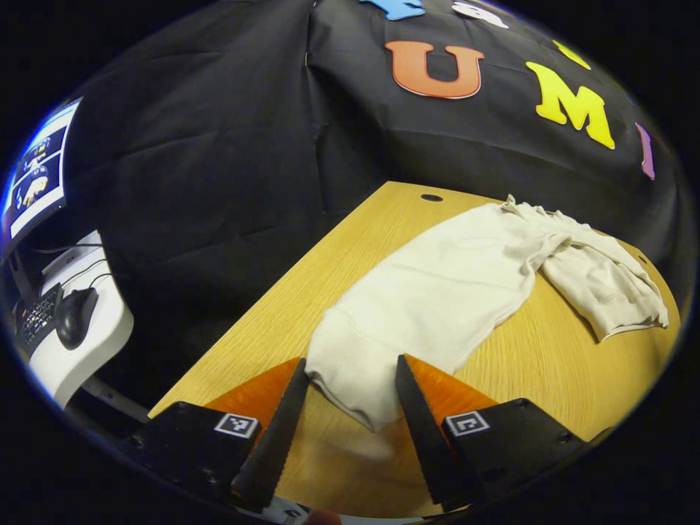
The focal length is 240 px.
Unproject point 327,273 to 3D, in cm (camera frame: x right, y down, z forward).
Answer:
(-2.2, 1.2, 22.4)

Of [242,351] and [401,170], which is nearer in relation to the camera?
[242,351]

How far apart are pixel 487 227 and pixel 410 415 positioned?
12.71 inches

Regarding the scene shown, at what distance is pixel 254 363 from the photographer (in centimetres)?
13.1

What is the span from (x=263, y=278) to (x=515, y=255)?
0.67 m

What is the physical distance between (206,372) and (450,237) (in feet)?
1.00

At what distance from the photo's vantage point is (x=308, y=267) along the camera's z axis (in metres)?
0.23

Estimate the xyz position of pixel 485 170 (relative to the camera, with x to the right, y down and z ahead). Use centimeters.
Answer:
(38.8, -30.2, 54.0)

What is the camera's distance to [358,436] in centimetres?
9.5

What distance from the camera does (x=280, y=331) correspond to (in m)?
0.16

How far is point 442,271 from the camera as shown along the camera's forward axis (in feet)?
0.74

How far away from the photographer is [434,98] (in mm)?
470

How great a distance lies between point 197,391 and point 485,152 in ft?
2.53

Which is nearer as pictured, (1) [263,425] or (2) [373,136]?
(1) [263,425]

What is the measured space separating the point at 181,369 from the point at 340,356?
83.5 cm

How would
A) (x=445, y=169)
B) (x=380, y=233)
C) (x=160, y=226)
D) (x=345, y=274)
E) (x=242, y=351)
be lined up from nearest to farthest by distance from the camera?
(x=242, y=351) < (x=345, y=274) < (x=380, y=233) < (x=160, y=226) < (x=445, y=169)

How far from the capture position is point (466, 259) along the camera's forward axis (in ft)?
0.79

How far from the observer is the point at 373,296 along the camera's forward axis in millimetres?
191

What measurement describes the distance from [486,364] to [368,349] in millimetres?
88

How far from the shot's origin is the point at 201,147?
0.42 meters

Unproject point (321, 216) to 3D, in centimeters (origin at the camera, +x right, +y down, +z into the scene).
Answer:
(-9.2, -17.0, 74.6)

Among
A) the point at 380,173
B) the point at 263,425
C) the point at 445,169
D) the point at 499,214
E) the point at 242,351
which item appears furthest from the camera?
the point at 380,173
